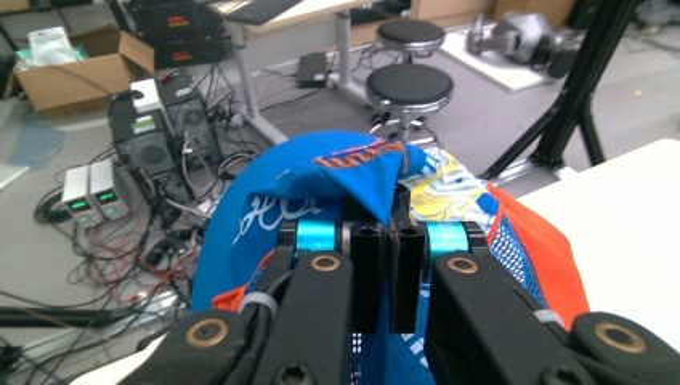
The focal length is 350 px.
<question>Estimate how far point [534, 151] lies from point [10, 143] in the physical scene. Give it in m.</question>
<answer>2.62 m</answer>
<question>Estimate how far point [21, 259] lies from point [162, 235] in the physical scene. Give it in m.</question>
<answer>0.52 m</answer>
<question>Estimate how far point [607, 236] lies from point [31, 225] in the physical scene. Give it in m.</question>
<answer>1.87 m</answer>
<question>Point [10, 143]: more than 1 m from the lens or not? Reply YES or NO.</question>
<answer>YES</answer>
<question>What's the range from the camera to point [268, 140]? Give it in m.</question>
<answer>1.69 m</answer>
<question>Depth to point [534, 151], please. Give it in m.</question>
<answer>1.51 m</answer>
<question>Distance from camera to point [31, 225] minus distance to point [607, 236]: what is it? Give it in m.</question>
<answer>0.95 m</answer>
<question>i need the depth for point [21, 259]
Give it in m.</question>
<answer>1.29 m</answer>
